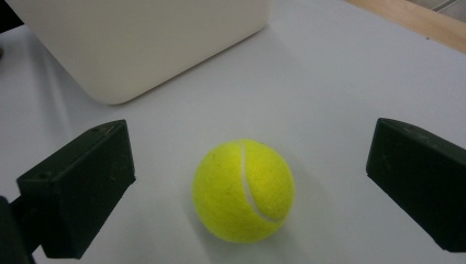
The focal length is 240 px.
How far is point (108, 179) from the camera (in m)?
0.08
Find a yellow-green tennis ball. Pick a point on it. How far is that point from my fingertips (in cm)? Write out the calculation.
Where the fingertips would meet: pixel (251, 150), depth: about 11.2 cm
Yellow-green tennis ball: pixel (243, 185), depth: about 13.1 cm
Ahead = object depth - fingertip depth = 13.1 - 11.2 = 1.9 cm
Right of the fingertips: about -0.3 cm
Down from the fingertips: about 2.1 cm
Total distance = sqrt(ahead^2 + right^2 + down^2) = sqrt(1.9^2 + (-0.3)^2 + 2.1^2) = 2.8 cm
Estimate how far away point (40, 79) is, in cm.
29.8
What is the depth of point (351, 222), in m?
0.17
